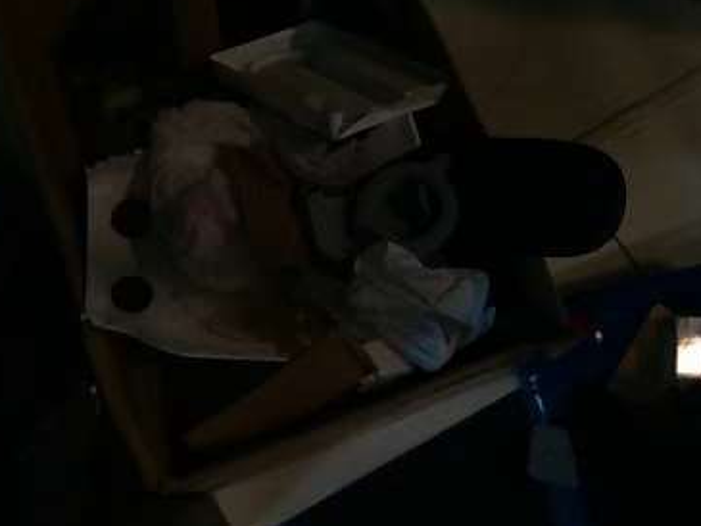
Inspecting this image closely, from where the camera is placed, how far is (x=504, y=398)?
0.63 m

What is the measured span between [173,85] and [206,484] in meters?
0.31

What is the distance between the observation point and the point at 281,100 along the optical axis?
0.55 metres

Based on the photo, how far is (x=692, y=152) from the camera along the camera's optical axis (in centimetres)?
67.4

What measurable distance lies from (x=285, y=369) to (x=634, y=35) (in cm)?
44.5

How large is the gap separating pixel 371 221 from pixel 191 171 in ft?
0.41

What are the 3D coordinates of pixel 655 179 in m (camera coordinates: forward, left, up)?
(0.670, -0.249, 0.067)

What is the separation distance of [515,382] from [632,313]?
0.10 m

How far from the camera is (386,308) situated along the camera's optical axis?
48.0cm

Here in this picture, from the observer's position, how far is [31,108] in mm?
548

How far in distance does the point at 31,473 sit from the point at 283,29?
59.3 cm

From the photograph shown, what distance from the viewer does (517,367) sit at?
2.066 feet

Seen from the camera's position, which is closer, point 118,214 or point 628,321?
point 118,214

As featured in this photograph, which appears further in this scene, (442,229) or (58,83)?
(58,83)

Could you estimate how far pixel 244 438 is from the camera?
49.7 cm

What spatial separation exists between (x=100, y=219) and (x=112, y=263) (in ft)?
0.11

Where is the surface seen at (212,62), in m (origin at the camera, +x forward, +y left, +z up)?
(0.597, 0.106, 0.151)

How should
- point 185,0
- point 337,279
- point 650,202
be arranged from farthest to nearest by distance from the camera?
point 650,202
point 185,0
point 337,279

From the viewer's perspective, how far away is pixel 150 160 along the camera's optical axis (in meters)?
0.52

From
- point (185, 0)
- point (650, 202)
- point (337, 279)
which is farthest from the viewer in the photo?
point (650, 202)

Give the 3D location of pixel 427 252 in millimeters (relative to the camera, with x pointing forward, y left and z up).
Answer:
(482, -45, 6)

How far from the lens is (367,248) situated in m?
0.48

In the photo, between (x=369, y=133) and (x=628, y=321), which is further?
(x=628, y=321)
